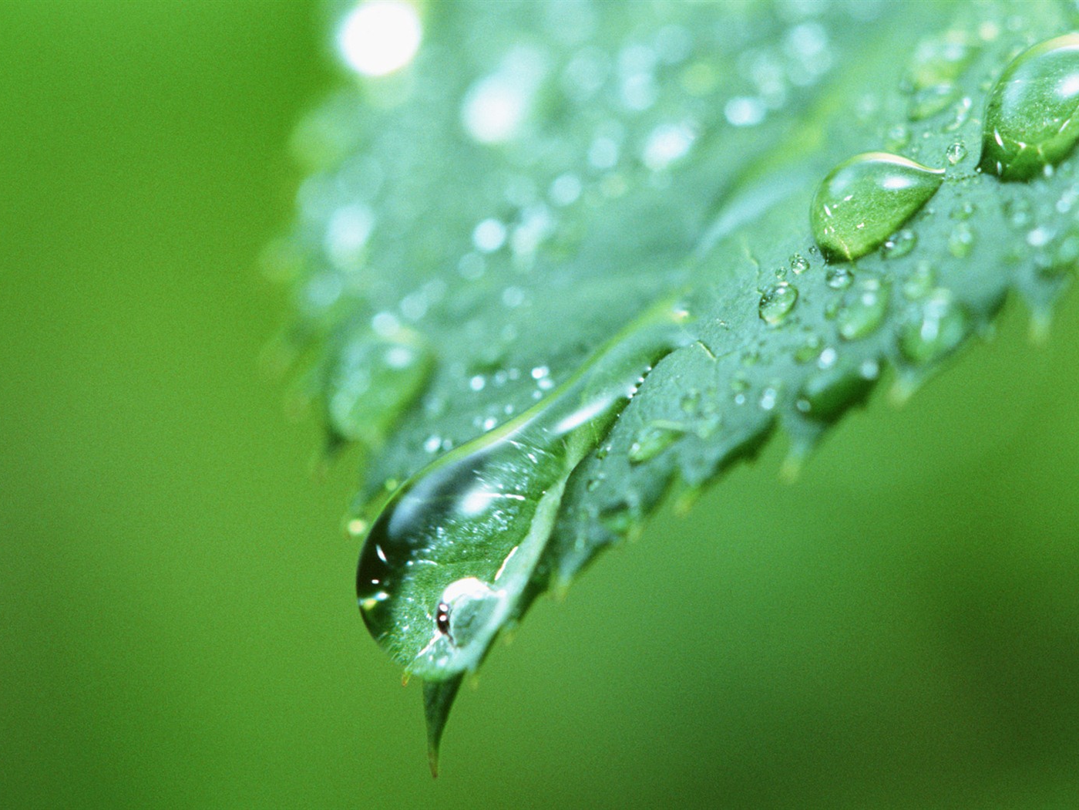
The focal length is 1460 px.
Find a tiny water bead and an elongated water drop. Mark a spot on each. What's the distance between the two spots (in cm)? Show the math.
Tiny water bead: at (1052, 101), depth ≈ 3.5 cm
Elongated water drop: at (489, 518), depth ≈ 3.6 cm
Offset in the image plane ≈ 1.7 cm
Depth offset = 3.6 − 3.5 = 0.1 cm
Straight-line distance = √(offset in the image plane² + depth offset²) = √(1.7² + 0.1²) = 1.7 cm
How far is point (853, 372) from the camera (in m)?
0.034
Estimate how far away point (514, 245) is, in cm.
4.7
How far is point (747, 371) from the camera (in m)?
0.035
